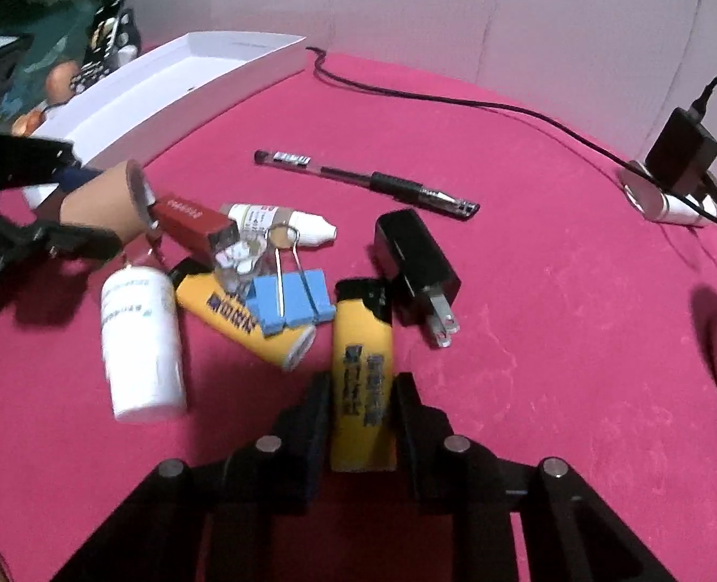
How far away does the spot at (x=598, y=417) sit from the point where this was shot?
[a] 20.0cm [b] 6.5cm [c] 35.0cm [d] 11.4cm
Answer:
[d] 11.4cm
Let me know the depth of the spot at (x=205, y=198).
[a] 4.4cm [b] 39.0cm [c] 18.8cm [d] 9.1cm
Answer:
[c] 18.8cm
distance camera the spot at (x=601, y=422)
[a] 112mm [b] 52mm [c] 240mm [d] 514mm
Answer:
[a] 112mm
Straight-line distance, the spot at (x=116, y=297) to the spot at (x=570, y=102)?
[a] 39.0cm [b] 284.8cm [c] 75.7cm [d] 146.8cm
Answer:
[a] 39.0cm
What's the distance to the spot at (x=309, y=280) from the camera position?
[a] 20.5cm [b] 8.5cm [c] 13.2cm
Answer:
[c] 13.2cm
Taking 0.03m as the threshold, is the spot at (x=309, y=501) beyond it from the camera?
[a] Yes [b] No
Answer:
[a] Yes
